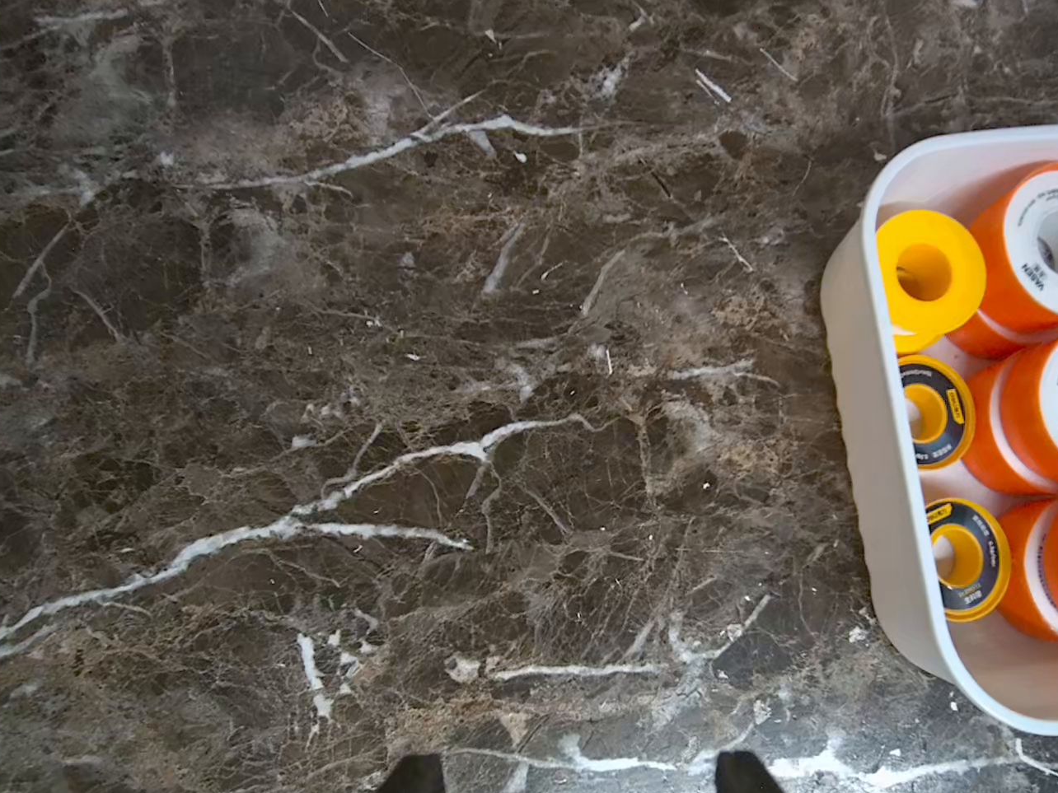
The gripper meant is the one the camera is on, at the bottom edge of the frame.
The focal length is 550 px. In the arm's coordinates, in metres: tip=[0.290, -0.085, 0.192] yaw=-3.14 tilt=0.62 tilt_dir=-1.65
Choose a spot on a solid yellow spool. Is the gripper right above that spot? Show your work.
Solid yellow spool: at (930, 254)
Going straight down, the gripper lands at: (553, 632)
Error right in the picture ≈ 0.182 m
Error up in the picture ≈ 0.171 m
Picture right, in the arm's axes = (cos(yaw), sin(yaw)) = (cos(-3.14), sin(-3.14)) = (-1.000, -0.002)
Picture up, in the arm's axes = (-sin(yaw), cos(yaw)) = (0.002, -1.000)
Move = error right × picture right + error up × picture up = 0.182 × (-1.000, -0.002) + 0.171 × (0.002, -1.000) = (-0.182, -0.171) m
Target = tip + move = (0.290, -0.085) + (-0.182, -0.171) = (0.108, -0.256) m
Length of the move = √((-0.182)² + (-0.171)²) = 0.250 m
Lined up (within 0.02 m)? 0.250 ≥ 0.02, so no
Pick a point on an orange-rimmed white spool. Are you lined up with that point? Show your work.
Orange-rimmed white spool: at (1056, 234)
Going straight down, the gripper lands at: (553, 632)
Error right in the picture ≈ 0.249 m
Error up in the picture ≈ 0.183 m
Picture right, in the arm's axes = (cos(yaw), sin(yaw)) = (cos(-3.14), sin(-3.14)) = (-1.000, -0.002)
Picture up, in the arm's axes = (-sin(yaw), cos(yaw)) = (0.002, -1.000)
Move = error right × picture right + error up × picture up = 0.249 × (-1.000, -0.002) + 0.183 × (0.002, -1.000) = (-0.249, -0.183) m
Target = tip + move = (0.290, -0.085) + (-0.249, -0.183) = (0.041, -0.268) m
Length of the move = √((-0.249)² + (-0.183)²) = 0.309 m
Lined up (within 0.02 m)? 0.309 ≥ 0.02, so no
